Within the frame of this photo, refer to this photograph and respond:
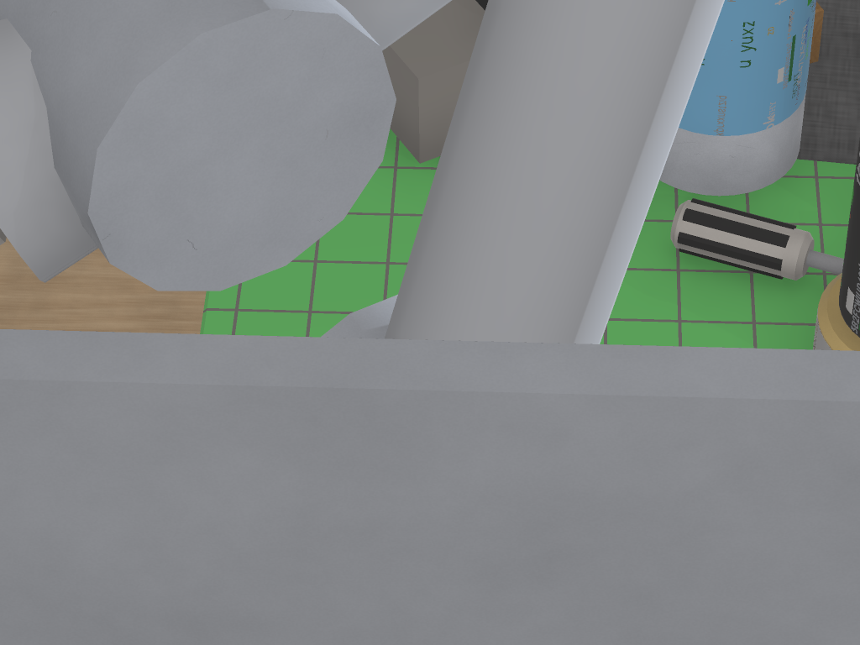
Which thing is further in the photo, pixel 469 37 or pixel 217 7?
pixel 469 37

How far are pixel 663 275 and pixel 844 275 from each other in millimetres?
118

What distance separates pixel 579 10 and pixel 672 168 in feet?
1.56

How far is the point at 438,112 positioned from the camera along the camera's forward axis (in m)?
1.41

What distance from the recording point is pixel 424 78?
1.39 meters

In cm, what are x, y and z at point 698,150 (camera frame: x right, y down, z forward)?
(13.4, -8.6, 139.0)

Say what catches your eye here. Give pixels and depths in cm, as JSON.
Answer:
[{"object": "screwdriver", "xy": [747, 241], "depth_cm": 135.4}]

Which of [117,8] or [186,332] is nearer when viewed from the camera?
[117,8]

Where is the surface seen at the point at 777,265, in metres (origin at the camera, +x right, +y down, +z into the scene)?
(0.169, -0.028, 1.351)

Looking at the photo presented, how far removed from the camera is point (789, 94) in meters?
1.38

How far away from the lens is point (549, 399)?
0.78 m

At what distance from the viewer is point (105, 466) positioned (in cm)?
80.7

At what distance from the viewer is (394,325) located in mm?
1054

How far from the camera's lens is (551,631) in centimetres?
85.0

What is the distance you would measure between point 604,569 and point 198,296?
1688 mm

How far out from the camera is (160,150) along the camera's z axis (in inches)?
31.86

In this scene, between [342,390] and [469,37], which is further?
[469,37]

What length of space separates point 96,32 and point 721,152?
631mm
